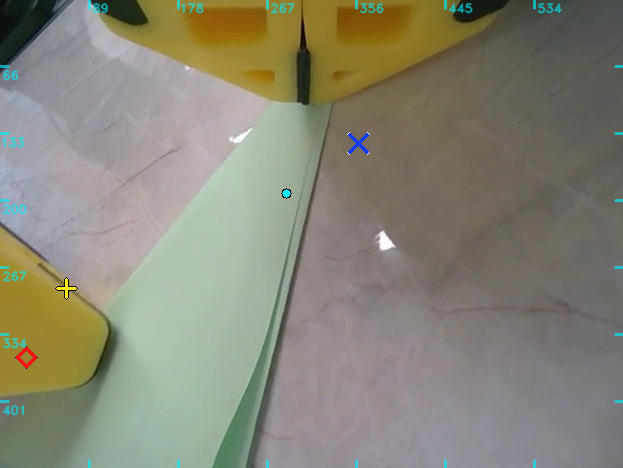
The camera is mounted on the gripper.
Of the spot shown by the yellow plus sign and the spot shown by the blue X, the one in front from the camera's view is the spot shown by the blue X.
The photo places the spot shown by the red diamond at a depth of 9cm.
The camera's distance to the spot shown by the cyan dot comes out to 9cm.
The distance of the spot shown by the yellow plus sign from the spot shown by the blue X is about 7cm.
